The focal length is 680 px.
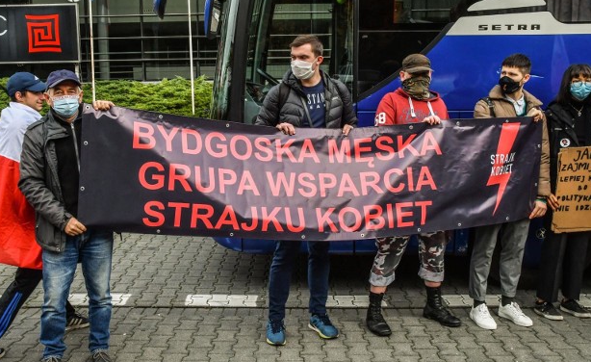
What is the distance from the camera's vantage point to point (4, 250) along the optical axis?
4476 millimetres

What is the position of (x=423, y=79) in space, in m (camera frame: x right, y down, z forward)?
(0.91, -0.73, 4.88)

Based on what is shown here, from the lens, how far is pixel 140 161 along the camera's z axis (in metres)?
4.55

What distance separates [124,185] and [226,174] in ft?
2.28

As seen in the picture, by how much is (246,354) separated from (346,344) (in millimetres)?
723

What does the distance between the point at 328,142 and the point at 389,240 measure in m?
0.87

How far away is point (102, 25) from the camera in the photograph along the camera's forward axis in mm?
20965

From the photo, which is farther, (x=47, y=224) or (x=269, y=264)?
(x=269, y=264)

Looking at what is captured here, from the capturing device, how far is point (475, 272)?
528 centimetres

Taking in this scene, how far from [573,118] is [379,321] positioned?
7.01 ft

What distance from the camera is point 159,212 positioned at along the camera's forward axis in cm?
458

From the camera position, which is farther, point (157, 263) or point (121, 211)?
point (157, 263)

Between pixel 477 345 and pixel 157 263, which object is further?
pixel 157 263

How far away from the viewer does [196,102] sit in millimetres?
16896

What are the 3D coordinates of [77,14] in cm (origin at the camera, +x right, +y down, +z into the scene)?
(-580, -441, 1817)

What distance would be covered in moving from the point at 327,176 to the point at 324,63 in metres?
1.33

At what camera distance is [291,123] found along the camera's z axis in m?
4.80

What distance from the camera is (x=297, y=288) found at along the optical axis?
617 cm

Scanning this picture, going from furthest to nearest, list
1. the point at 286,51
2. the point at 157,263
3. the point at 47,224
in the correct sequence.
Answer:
the point at 157,263 > the point at 286,51 > the point at 47,224

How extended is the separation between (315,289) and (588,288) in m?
2.79

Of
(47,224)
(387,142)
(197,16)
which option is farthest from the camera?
(197,16)

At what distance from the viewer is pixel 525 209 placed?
17.2 ft

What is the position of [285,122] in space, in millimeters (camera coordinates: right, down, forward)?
(-71, -406, 4763)
